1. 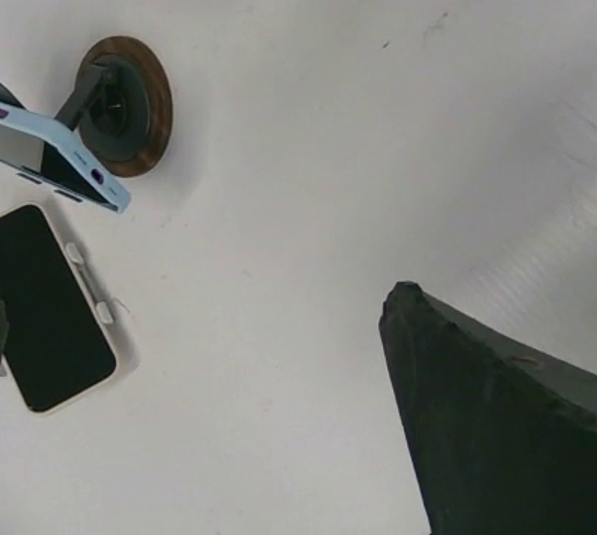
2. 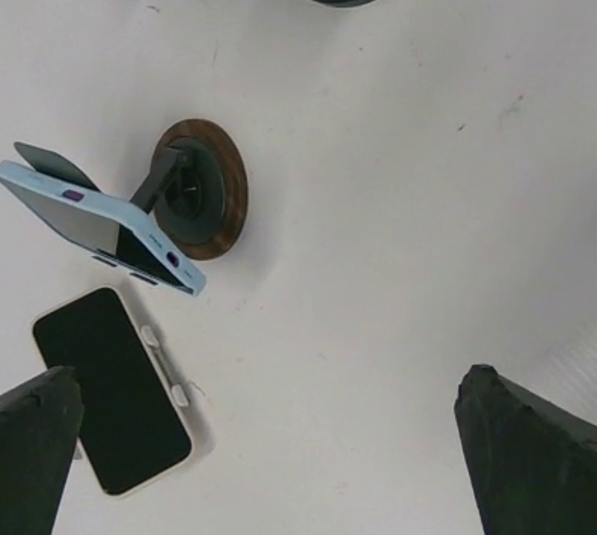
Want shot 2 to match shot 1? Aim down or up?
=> down
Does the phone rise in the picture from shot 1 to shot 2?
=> no
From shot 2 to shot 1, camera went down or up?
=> down
